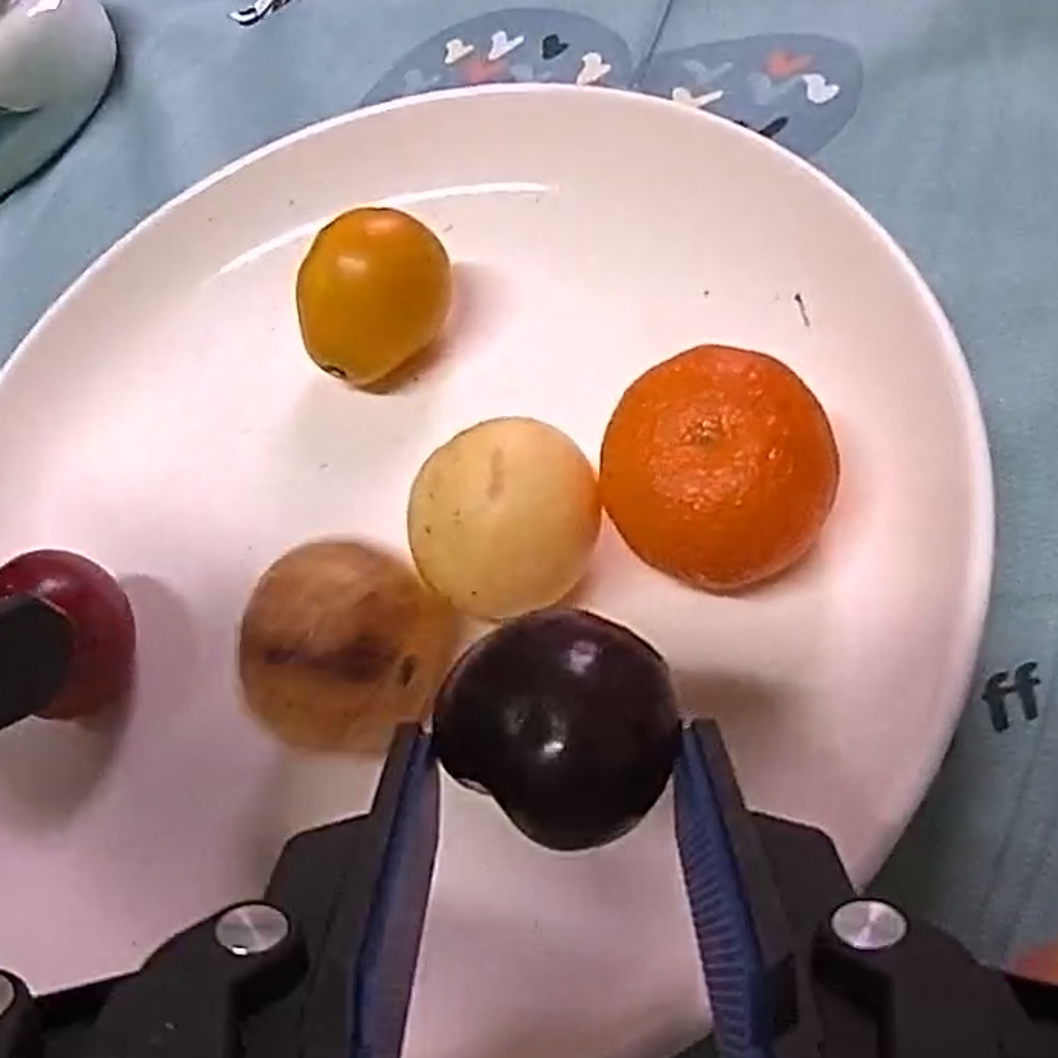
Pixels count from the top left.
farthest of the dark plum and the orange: The orange.
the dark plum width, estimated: 3.0 centimetres.
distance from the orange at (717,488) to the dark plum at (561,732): 6.8 centimetres.
